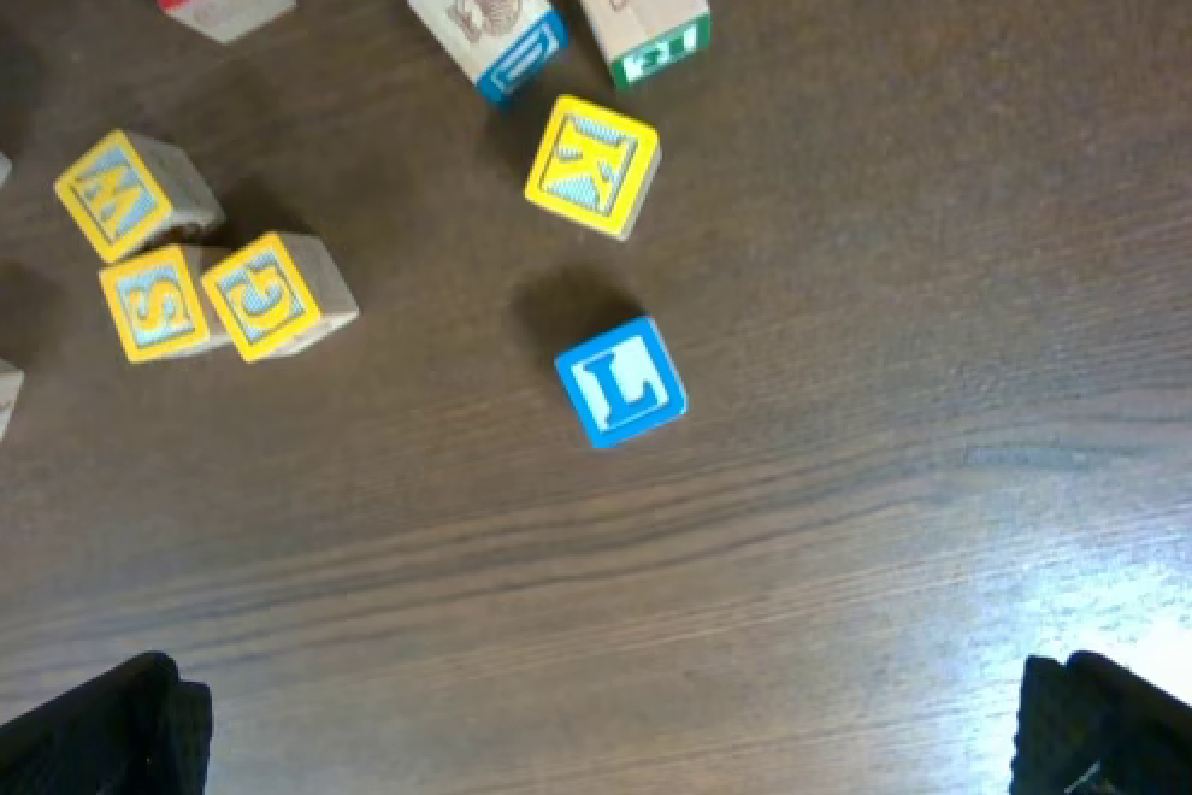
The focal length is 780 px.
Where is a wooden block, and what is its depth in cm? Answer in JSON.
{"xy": [136, 193], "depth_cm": 23.9}
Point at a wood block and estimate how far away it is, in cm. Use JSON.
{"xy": [275, 287], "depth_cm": 23.8}
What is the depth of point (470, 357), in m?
0.265
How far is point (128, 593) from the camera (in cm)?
29.8
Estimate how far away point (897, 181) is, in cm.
23.8
